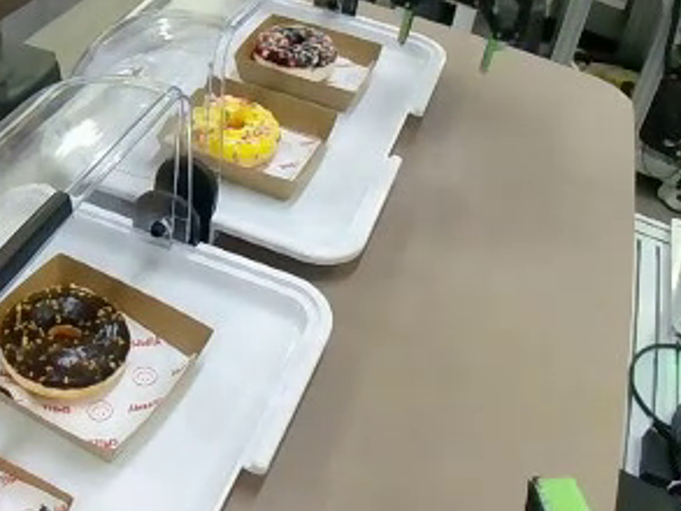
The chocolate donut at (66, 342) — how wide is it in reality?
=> Approx. 9.0 cm.
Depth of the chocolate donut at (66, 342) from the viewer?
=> Approx. 57.9 cm.
